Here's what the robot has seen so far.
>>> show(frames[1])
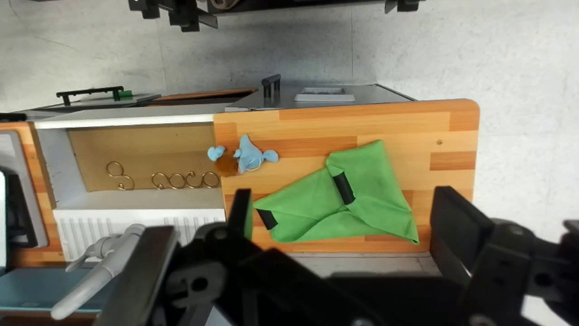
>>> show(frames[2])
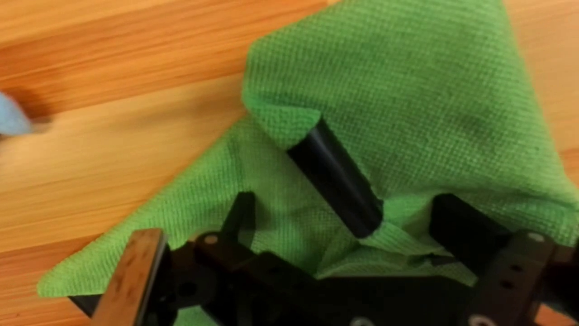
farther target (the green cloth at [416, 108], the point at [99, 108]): point at [99, 108]
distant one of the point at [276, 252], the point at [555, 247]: point at [276, 252]
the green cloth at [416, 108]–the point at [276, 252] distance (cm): 9.3
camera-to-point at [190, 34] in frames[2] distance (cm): 14.0
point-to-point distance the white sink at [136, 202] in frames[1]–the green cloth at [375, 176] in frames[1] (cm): 45.8
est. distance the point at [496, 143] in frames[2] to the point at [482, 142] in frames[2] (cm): 0.5
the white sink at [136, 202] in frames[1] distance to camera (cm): 65.0
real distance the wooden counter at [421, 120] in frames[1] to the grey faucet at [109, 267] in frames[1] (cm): 48.7
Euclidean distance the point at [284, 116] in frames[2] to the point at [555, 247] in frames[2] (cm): 10.5
